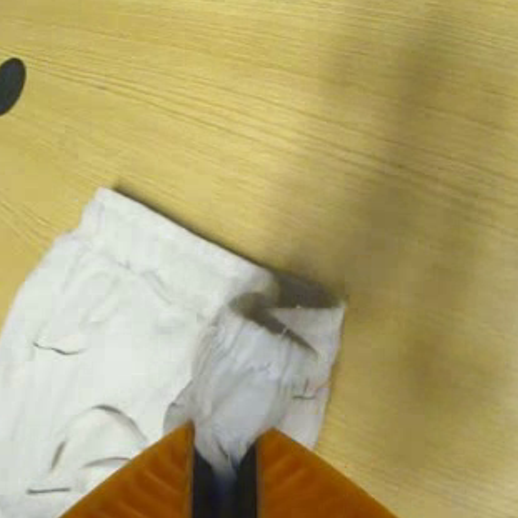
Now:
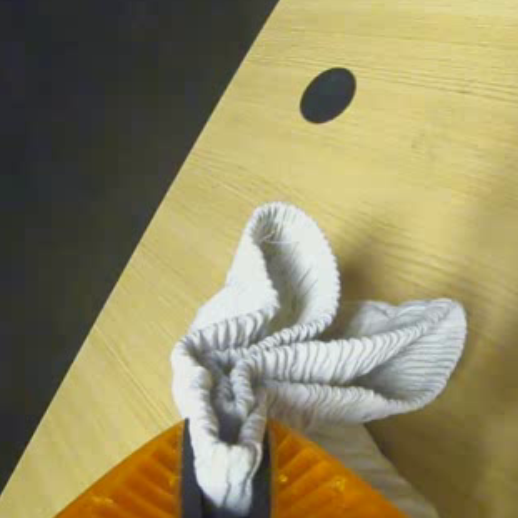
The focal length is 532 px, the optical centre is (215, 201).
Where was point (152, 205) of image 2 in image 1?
out of view
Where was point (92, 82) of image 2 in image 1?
out of view
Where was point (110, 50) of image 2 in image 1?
out of view
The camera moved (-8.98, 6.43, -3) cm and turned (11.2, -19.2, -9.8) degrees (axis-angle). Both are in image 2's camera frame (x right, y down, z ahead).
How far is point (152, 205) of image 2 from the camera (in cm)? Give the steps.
Match in image 1: out of view, so can't triangulate
Depth by eye ≈ 60.4 cm
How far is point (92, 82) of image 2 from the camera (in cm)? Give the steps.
Match in image 1: out of view, so can't triangulate
Depth by eye ≈ 49.7 cm
